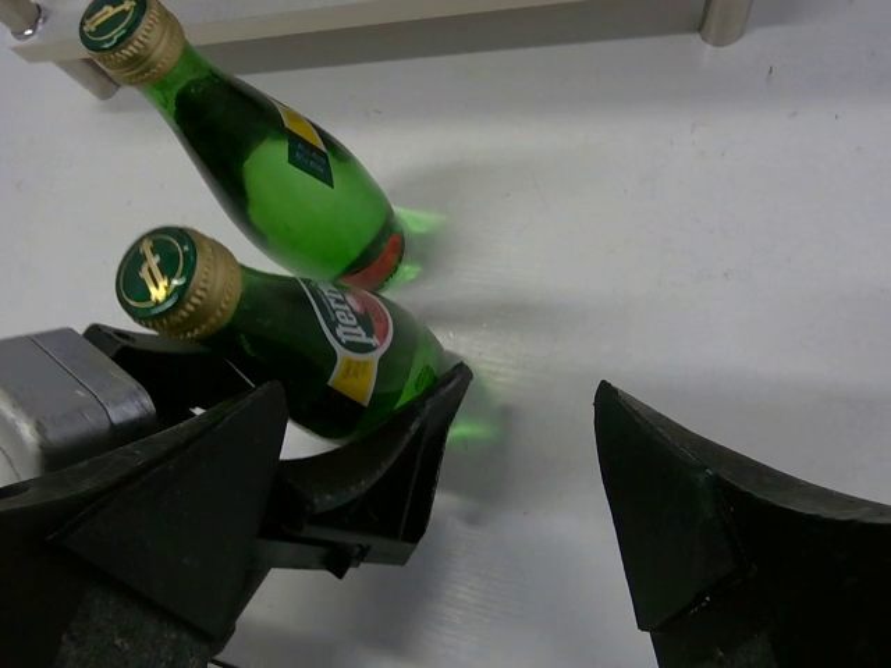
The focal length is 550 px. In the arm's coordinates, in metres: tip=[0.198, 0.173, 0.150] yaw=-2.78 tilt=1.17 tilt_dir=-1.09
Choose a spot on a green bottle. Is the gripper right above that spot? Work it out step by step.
Green bottle: at (348, 354)
Going straight down, the gripper lands at: (527, 442)
Offset right in the image ≈ -0.040 m
Offset up in the image ≈ 0.021 m
Image right, in the arm's axes = (cos(yaw), sin(yaw)) = (cos(-2.78), sin(-2.78)) = (-0.935, -0.354)
Image up, in the arm's axes = (-sin(yaw), cos(yaw)) = (0.354, -0.935)
Move = offset right · image right + offset up · image up = -0.040 · (-0.935, -0.354) + 0.021 · (0.354, -0.935) = (0.045, -0.005) m
Goal = tip + move = (0.198, 0.173) + (0.045, -0.005) = (0.243, 0.168) m
Length of the move = √(0.045² + (-0.005)²) = 0.045 m
Lined up (within 0.02 m)? 0.045 ≥ 0.02, so no
